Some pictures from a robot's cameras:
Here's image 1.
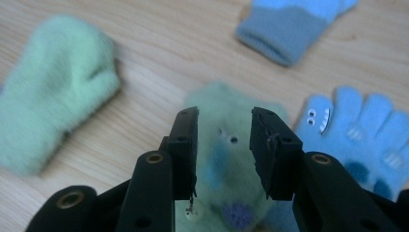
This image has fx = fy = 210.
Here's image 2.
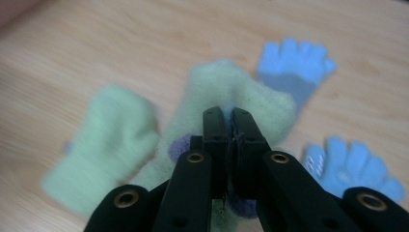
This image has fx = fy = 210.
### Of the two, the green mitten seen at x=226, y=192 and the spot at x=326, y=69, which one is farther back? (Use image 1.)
spot at x=326, y=69

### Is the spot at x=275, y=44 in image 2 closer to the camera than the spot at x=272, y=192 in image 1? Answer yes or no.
no

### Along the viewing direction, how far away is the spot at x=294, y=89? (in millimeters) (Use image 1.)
170

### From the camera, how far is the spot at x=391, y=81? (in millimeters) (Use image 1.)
175

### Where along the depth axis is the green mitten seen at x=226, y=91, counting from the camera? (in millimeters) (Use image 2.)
120

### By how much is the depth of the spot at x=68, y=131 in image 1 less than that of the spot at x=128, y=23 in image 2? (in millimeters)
144

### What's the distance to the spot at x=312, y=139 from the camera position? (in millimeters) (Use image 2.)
218

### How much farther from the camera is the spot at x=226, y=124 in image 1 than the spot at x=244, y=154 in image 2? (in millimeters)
33

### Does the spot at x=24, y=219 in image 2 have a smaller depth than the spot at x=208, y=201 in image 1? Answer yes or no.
no

